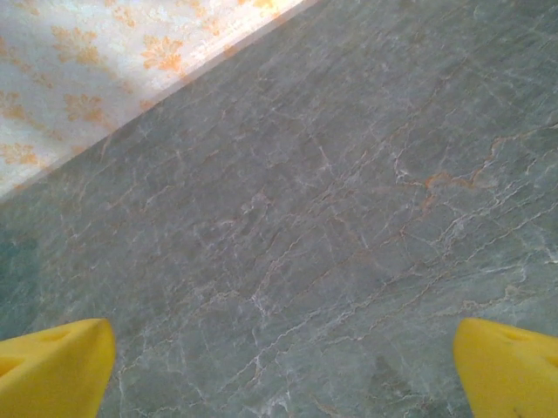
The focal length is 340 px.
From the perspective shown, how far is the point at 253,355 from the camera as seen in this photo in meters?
0.243

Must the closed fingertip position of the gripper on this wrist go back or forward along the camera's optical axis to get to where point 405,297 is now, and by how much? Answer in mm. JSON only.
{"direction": "forward", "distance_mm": 118}

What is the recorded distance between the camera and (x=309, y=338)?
22.9 cm

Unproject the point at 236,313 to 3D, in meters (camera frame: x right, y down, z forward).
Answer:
(-0.036, 0.083, 0.263)

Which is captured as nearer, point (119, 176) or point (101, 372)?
point (101, 372)

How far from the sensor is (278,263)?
263 mm

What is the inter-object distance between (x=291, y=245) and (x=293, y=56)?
20.8 cm

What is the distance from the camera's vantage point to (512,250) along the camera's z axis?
0.639 feet

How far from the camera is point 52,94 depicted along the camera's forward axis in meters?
0.435

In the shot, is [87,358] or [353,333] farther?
[353,333]

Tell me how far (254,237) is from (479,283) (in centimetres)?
16.5

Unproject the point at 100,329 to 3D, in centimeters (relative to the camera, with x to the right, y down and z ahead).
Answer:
(-4.7, 3.2, 8.8)

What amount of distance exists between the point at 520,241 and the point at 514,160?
5.4 centimetres

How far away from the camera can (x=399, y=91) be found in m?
0.275

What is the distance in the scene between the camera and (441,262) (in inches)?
8.25

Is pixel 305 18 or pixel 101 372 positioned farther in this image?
pixel 305 18

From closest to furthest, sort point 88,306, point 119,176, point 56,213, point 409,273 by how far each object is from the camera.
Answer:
1. point 409,273
2. point 88,306
3. point 119,176
4. point 56,213

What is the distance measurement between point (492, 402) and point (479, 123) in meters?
0.206

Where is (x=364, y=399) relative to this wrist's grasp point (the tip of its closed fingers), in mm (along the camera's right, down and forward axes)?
(48, 79, 106)

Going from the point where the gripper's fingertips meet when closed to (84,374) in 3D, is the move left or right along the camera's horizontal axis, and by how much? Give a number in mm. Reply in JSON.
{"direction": "left", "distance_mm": 48}

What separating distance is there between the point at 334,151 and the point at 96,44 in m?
0.316

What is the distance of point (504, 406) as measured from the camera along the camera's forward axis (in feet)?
0.243

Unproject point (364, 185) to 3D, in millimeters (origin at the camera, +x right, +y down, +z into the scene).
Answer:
(61, -15, 256)

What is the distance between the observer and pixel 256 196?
0.301 meters

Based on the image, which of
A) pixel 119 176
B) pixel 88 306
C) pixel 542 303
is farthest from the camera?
pixel 119 176

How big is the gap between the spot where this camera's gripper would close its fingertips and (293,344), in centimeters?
15.2

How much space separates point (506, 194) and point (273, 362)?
7.34 inches
